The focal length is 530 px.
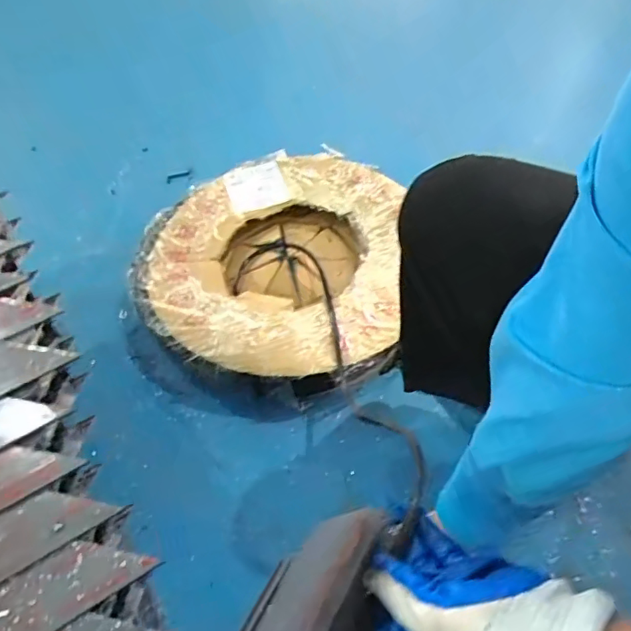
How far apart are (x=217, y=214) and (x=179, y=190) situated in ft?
0.74

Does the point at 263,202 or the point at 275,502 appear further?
the point at 263,202

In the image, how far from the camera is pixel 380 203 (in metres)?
0.93

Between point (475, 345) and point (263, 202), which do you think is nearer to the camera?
point (475, 345)

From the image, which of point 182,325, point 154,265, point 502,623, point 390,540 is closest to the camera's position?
point 502,623

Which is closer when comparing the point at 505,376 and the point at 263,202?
the point at 505,376

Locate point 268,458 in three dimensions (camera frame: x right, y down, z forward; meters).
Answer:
(-0.066, 0.199, 0.745)

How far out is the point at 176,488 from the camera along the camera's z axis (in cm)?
71.7

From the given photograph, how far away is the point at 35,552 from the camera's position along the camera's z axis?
428mm

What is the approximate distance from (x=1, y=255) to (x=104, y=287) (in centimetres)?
28.7

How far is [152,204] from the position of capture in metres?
1.11

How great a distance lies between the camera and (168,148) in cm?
100.8

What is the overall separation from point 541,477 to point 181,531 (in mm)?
463

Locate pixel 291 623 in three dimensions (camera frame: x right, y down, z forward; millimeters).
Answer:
(-15, 195, 338)

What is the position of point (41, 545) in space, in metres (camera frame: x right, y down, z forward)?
(-0.222, 0.186, 0.431)

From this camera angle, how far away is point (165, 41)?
0.70 meters

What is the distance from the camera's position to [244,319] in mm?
786

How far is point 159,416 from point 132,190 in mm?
503

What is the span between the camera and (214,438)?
768 millimetres

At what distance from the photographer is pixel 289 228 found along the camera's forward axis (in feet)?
3.08

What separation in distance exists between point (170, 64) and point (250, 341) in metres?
0.42

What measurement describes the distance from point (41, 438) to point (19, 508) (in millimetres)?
67

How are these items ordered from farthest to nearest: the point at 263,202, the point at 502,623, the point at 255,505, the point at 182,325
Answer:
the point at 263,202 → the point at 182,325 → the point at 255,505 → the point at 502,623
